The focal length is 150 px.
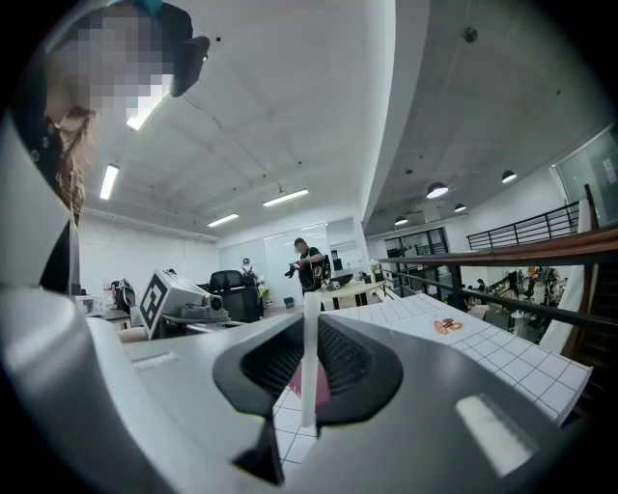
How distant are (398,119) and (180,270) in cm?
610.0

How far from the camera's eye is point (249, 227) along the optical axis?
497.0cm

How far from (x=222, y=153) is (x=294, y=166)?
5.709ft

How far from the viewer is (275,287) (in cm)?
449.4

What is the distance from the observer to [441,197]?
4564 millimetres

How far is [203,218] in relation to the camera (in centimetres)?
470.0

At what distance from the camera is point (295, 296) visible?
4.303m

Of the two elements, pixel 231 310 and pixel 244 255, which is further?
pixel 244 255

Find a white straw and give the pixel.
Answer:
[307, 338]

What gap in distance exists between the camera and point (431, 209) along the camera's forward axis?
15.512ft

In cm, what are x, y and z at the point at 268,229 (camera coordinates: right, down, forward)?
(-142.7, -49.7, 476.3)

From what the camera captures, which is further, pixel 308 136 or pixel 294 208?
pixel 294 208

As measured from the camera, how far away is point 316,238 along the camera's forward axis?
4.387 metres

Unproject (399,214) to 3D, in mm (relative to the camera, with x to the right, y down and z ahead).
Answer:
(3486, -1163, 5221)

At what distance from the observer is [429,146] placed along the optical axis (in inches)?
96.67

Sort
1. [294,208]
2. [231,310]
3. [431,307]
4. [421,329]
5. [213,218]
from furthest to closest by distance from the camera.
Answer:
[213,218], [294,208], [231,310], [431,307], [421,329]

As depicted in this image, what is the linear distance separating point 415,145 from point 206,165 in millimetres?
4864

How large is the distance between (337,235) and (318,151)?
7.883ft
